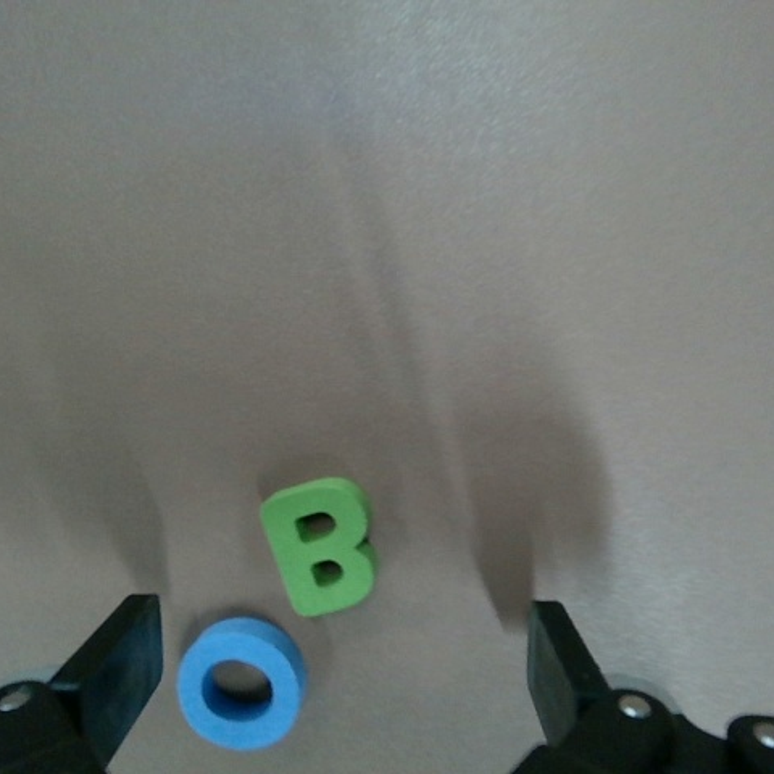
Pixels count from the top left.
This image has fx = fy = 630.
Which horizontal and vertical shift centers the end effector on the green letter at column 318, row 520? A rough figure will do. Reply in plain English.

Aiming the tool tip at the green letter at column 318, row 520 without moving forward requires 1 centimeter to the left and 3 centimeters up.

